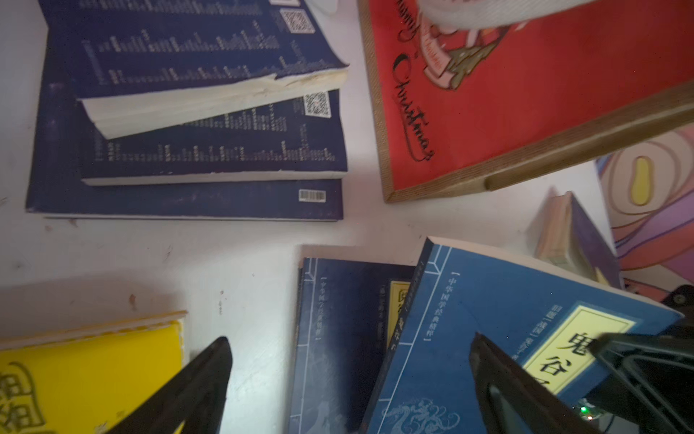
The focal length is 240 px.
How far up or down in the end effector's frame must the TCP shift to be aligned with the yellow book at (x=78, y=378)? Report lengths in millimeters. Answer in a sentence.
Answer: It's 43 mm down.
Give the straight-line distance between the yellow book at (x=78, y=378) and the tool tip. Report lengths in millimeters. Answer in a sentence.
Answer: It measures 150 mm.
